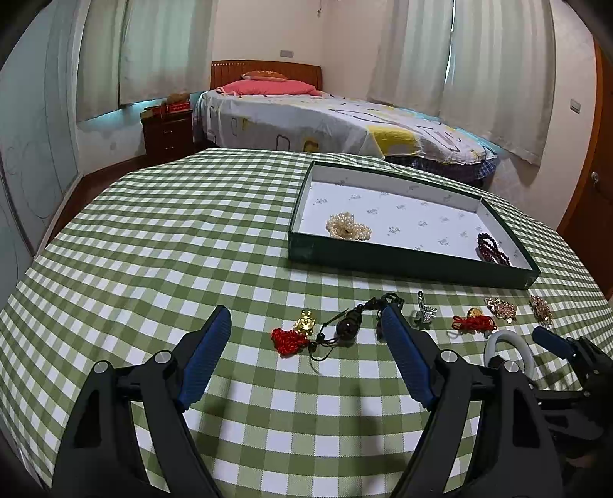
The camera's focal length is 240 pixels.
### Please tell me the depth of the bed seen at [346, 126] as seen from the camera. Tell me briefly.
In camera coordinates, the bed seen at [346, 126] has a depth of 61.4 centimetres.

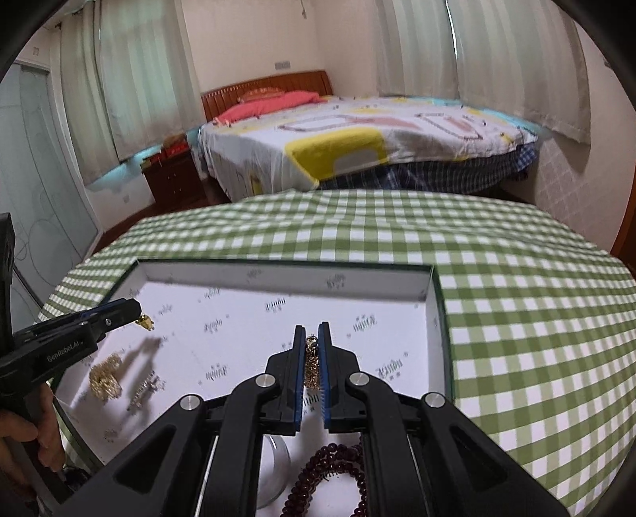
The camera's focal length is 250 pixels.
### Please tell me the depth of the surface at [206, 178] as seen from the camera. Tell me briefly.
In camera coordinates, the surface at [206, 178] has a depth of 204.1 centimetres.

